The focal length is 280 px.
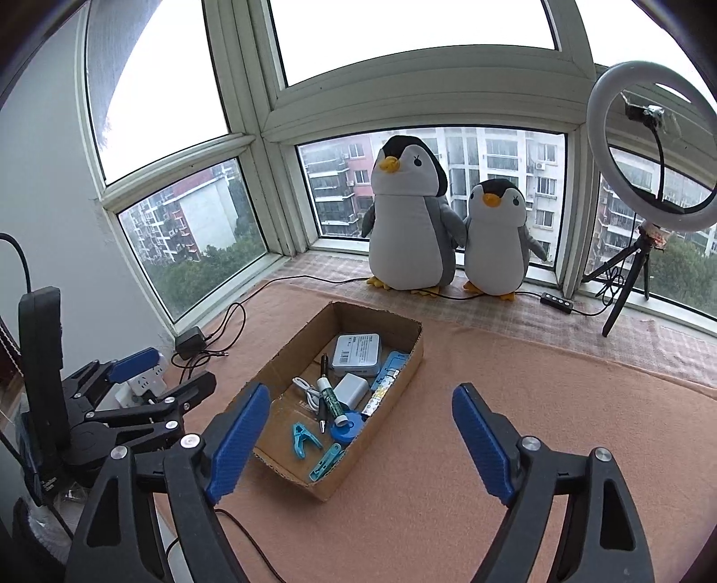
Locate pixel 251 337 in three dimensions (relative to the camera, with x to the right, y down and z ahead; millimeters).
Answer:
(-219, 52, 528)

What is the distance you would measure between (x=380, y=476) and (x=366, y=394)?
0.393ft

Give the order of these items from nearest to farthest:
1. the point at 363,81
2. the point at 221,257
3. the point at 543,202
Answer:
the point at 363,81 → the point at 543,202 → the point at 221,257

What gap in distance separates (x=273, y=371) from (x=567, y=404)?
1.387 ft

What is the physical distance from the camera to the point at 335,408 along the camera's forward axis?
1.063 feet

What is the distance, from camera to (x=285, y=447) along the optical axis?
1.063 feet

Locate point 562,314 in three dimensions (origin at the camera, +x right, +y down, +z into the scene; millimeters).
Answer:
(377, 5, 417)

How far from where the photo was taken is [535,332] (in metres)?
0.401

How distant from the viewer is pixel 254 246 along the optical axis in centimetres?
74.5

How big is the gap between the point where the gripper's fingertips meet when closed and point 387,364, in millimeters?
275

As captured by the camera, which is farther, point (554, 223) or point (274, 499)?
point (554, 223)

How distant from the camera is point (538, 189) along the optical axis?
16.25 inches

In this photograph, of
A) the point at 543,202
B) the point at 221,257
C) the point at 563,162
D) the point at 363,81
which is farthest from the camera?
the point at 221,257

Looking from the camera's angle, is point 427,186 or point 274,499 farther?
point 427,186

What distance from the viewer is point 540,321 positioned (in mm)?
417

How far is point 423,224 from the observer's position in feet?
1.502

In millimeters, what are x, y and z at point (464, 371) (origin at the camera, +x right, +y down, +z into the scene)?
(150, 86, 375)

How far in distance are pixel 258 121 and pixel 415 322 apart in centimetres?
63.4

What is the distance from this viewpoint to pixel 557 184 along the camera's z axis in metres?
0.383

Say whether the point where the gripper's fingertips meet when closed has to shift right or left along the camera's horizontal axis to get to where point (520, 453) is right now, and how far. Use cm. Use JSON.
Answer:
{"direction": "right", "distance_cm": 5.0}

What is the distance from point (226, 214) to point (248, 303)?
0.255 m

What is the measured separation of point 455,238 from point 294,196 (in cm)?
45.8

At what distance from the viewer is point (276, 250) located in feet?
2.585

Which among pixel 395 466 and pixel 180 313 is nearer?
pixel 395 466

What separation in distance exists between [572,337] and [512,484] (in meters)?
0.444

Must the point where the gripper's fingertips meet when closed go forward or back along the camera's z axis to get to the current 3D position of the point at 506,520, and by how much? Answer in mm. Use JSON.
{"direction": "back", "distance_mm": 81}

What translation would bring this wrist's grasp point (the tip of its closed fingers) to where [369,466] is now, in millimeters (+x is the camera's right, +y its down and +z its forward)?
(10, 147, 165)
